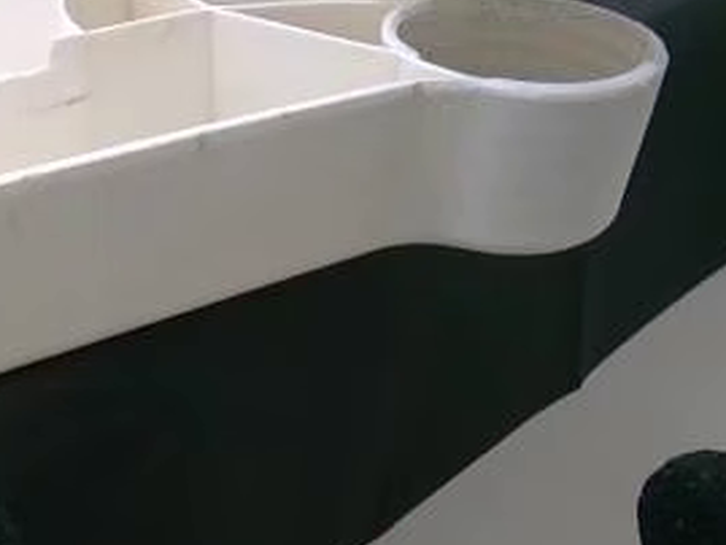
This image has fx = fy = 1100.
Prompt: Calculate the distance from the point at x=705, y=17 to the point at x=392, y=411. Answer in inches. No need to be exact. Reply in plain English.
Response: The straight-line distance between the point at x=705, y=17 and the point at x=392, y=411 is 7 inches.

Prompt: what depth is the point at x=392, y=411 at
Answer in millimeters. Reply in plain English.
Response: The point at x=392, y=411 has a depth from the camera of 261 millimeters.

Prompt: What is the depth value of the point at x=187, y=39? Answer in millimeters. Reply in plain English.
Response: The point at x=187, y=39 sits 236 millimeters from the camera.

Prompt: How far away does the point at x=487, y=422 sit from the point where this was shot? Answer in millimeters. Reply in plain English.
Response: Seen from the camera, the point at x=487, y=422 lies at a depth of 297 millimeters.

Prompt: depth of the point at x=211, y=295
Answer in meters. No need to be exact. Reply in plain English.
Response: The point at x=211, y=295 is at a depth of 0.20 meters.

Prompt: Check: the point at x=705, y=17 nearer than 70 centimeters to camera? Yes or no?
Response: yes

